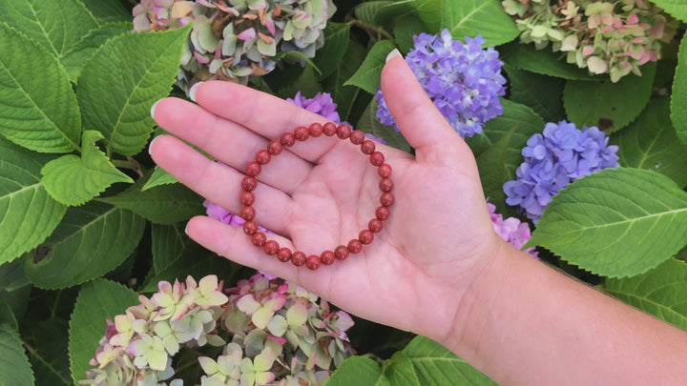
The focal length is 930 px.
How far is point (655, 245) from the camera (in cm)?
47.8
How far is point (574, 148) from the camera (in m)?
0.511
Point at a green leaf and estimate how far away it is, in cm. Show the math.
Position in the image: (129, 86)
Edge pixels: (106, 152), (161, 31)
Size in the image = sqrt((161 - 106)**2 + (152 - 31)**2) = 133 px
True size ~ 6.5 cm
Depth = focal length * true size / size in the image = 930 * 6.5 / 133 = 45.5 cm
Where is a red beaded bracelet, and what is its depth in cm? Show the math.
Position in the image: (288, 143)
Edge pixels: (244, 229), (384, 162)
Size in the image = sqrt((384 - 244)**2 + (229 - 162)**2) = 155 px
True size ~ 7.6 cm
Depth = focal length * true size / size in the image = 930 * 7.6 / 155 = 45.6 cm
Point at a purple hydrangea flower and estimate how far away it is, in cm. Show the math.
Position in the image: (455, 80)
Edge pixels: (405, 59), (502, 106)
Size in the image = sqrt((502 - 405)**2 + (106 - 59)**2) = 108 px
True size ~ 5.6 cm
Depth = focal length * true size / size in the image = 930 * 5.6 / 108 = 48.2 cm
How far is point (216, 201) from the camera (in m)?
0.465
